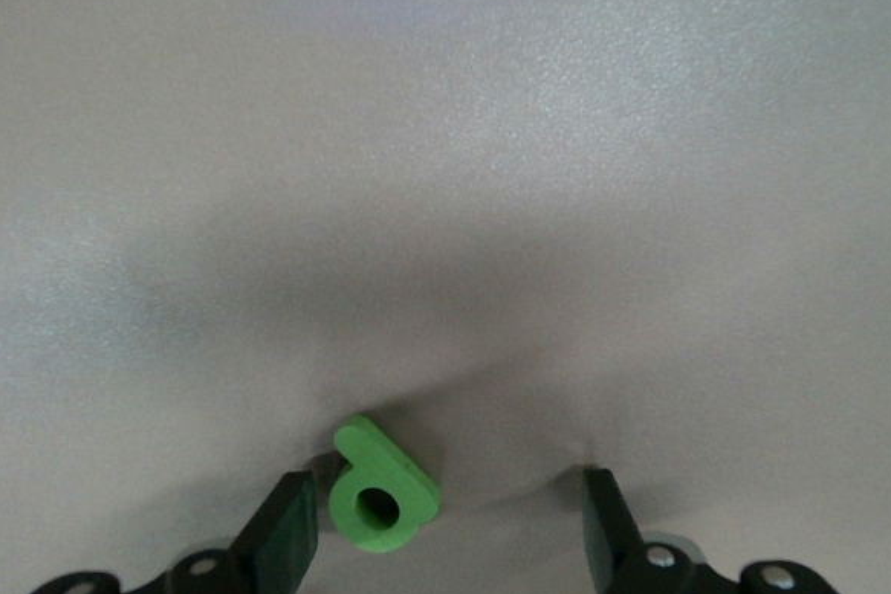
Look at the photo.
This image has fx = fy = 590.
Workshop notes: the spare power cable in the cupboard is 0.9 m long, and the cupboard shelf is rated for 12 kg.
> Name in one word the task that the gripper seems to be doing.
Grasping
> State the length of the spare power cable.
The spare power cable is 0.9 m long.
> sideways + vertical offset from gripper axis to the green letter located at (381, 487)
left: 0.6 in, up: 0.4 in
> Please report the distance between the lens and the green letter located at (381, 487).
5.7 in
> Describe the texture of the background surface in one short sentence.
The surface is greyish and finely speckled, with a slight sheen.
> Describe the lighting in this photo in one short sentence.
The lighting is dim and uneven, with soft shadows and a brighter sheen toward the upper right.
